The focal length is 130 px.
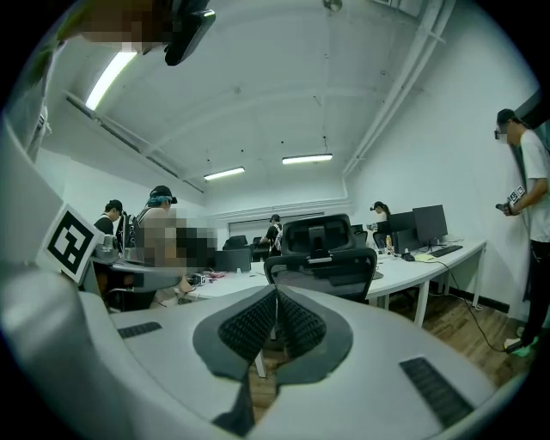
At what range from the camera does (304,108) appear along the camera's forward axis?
2.068m

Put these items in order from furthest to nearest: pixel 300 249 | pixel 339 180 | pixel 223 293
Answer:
1. pixel 339 180
2. pixel 223 293
3. pixel 300 249

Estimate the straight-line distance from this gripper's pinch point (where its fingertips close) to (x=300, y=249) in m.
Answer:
0.482

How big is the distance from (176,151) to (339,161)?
480.4cm

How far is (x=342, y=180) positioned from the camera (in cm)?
391.0

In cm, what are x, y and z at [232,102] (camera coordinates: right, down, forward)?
(-77.2, -208.7, 177.7)

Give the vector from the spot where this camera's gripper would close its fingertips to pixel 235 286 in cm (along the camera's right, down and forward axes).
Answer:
(-30.7, 45.7, 80.5)

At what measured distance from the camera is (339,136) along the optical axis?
9.209 ft

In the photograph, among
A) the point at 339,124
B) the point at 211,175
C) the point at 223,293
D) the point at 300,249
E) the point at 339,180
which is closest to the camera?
the point at 300,249

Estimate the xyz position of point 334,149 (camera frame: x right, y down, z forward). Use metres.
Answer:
(1.645, -1.994, 3.201)

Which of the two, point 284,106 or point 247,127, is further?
point 247,127

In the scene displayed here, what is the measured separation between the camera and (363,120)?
7.144 ft

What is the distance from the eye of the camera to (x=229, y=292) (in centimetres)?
79.6

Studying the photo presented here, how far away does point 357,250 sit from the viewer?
480 mm

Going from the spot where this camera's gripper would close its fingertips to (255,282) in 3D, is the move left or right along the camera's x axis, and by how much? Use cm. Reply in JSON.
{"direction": "left", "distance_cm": 15.9}

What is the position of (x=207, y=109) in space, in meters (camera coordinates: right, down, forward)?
(-1.284, -2.078, 1.833)

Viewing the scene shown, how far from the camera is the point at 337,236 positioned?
0.530 m

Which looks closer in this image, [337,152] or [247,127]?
[247,127]

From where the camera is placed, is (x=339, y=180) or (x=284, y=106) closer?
(x=284, y=106)

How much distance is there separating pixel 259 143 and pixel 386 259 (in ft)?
11.310

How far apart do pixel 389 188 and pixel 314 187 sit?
230.4 centimetres

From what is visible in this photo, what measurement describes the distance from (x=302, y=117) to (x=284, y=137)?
0.732 meters

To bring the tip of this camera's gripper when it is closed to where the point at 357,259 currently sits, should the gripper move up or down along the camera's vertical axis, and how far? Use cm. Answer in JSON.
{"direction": "down", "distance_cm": 10.9}

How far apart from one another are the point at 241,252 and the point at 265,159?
3.104m

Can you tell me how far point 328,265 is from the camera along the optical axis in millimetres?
502

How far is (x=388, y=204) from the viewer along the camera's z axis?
223.7cm

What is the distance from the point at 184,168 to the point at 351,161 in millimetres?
5072
